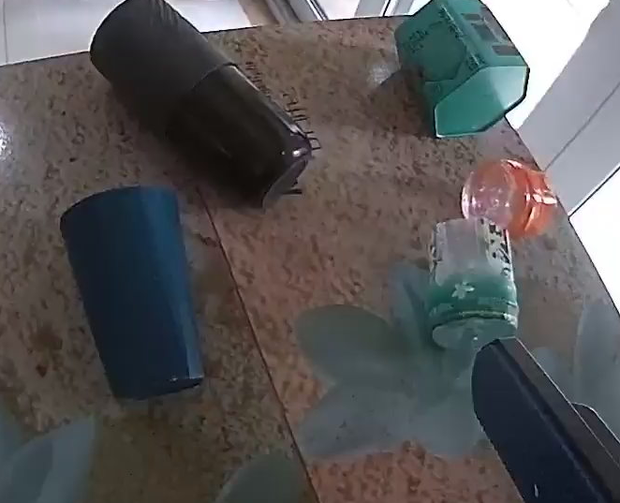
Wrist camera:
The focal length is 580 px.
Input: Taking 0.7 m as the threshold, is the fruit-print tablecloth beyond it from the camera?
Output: fruit-print tablecloth not visible
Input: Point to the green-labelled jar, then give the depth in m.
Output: (474, 273), 0.375 m
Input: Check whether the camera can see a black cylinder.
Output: yes
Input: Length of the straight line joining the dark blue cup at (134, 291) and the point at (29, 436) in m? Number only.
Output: 0.116
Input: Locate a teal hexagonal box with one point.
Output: (460, 68)
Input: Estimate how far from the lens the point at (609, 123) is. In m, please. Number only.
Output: 0.727
